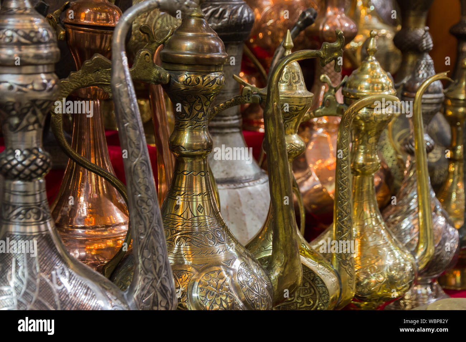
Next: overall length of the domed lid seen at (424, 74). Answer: 0.091 m.
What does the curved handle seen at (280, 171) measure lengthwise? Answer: 0.223 m.
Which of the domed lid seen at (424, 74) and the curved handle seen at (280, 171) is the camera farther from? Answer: The domed lid.
